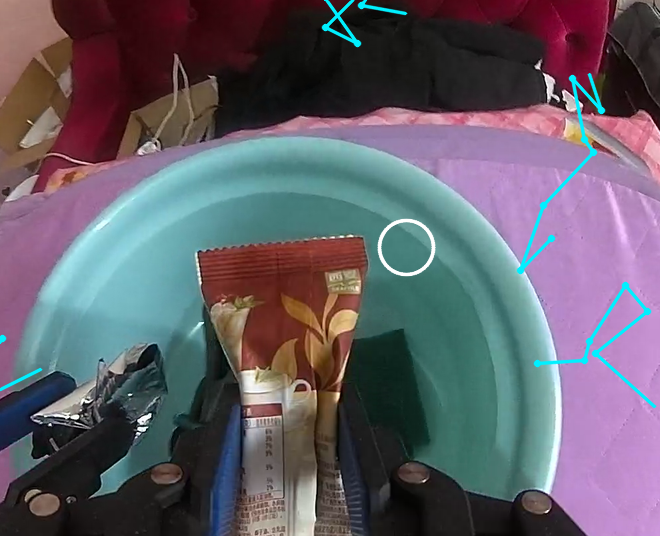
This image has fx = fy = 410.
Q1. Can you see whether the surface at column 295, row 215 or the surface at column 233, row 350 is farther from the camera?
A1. surface at column 295, row 215

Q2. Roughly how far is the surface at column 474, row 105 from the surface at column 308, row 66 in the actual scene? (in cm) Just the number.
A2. 28.1

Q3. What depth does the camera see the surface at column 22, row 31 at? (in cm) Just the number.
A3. 82.1

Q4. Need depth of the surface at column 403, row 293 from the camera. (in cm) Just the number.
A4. 22.9

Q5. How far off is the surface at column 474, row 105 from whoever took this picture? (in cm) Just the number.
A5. 62.2

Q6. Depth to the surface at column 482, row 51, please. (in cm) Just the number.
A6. 66.4

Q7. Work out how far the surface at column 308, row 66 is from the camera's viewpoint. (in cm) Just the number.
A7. 60.6

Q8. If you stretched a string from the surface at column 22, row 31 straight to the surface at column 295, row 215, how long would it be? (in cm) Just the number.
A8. 127.5

